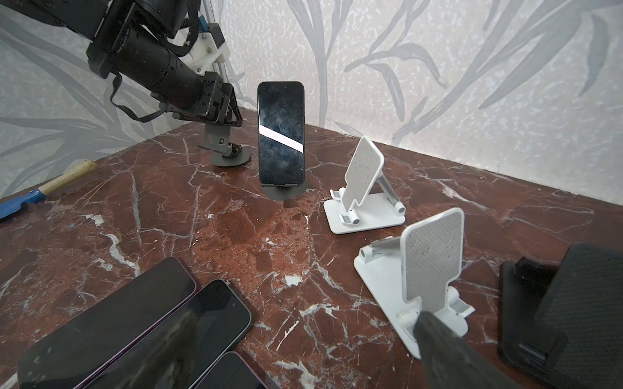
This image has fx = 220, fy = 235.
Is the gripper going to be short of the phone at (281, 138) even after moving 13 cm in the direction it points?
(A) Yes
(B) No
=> A
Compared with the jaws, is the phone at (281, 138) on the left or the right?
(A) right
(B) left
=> B
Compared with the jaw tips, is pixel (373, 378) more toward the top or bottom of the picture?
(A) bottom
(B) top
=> A
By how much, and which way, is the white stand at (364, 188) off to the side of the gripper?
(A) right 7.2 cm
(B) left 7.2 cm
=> A
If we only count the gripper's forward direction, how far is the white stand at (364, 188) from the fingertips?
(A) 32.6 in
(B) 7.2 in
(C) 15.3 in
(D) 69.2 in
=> B
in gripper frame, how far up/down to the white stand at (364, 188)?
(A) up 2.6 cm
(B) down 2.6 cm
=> B
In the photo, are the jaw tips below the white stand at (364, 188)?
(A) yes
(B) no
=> A
